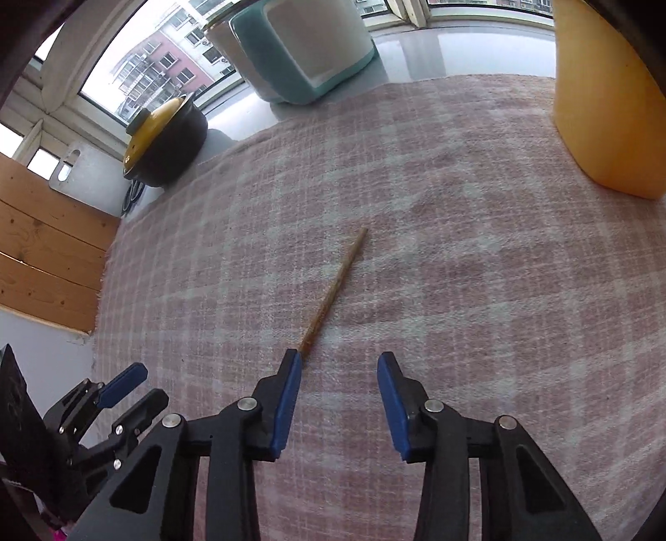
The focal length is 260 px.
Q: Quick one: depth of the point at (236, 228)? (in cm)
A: Roughly 20.9 cm from the viewpoint.
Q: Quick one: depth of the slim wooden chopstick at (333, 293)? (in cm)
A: It's about 15.5 cm away.
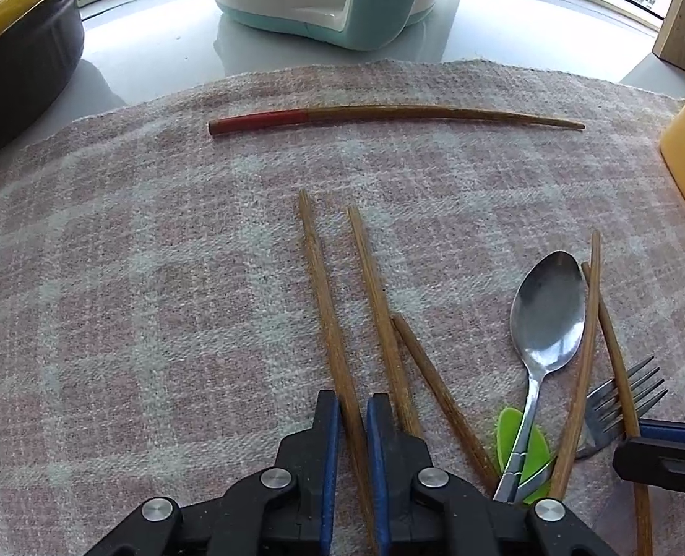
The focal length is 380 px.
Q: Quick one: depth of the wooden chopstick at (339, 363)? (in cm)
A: Roughly 12.8 cm from the viewpoint.
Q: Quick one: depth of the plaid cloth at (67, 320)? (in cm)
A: It's about 12.7 cm away.
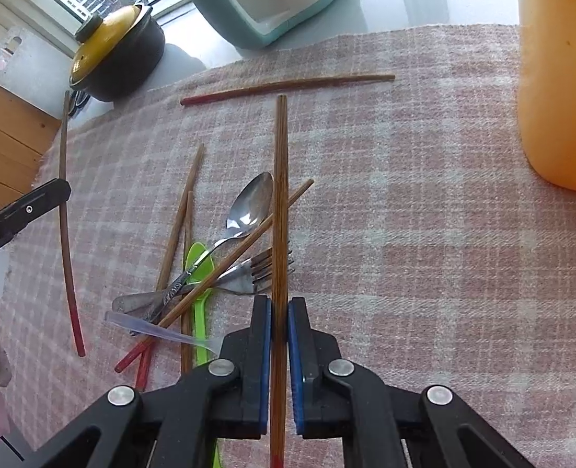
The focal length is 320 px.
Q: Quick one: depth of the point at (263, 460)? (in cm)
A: Roughly 16.7 cm from the viewpoint.
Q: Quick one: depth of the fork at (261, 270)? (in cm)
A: It's about 21.0 cm away.
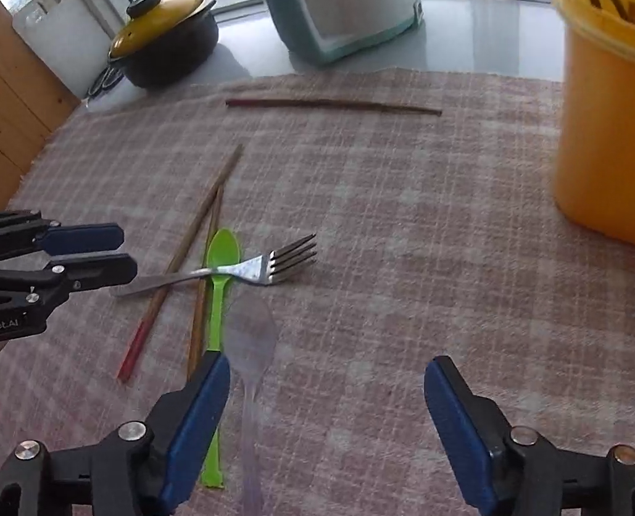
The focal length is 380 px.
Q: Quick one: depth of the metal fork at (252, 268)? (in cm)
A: Roughly 25.4 cm from the viewpoint.
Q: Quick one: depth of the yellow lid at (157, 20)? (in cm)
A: It's about 38.5 cm away.
